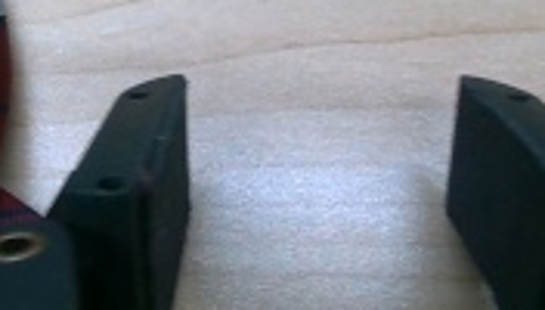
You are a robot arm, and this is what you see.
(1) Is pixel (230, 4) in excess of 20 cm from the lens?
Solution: No.
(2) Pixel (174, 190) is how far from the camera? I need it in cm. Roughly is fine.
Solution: Roughly 8 cm.
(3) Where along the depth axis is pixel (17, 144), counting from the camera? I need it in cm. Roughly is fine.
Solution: Roughly 12 cm.
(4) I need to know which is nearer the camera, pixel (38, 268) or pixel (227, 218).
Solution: Pixel (38, 268).
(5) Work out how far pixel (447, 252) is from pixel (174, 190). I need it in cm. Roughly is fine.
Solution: Roughly 5 cm.
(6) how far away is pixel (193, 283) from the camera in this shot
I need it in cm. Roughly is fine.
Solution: Roughly 11 cm.
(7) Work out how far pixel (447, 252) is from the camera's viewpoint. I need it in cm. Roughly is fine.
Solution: Roughly 11 cm.
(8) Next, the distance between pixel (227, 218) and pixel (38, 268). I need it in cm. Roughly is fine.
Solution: Roughly 5 cm.
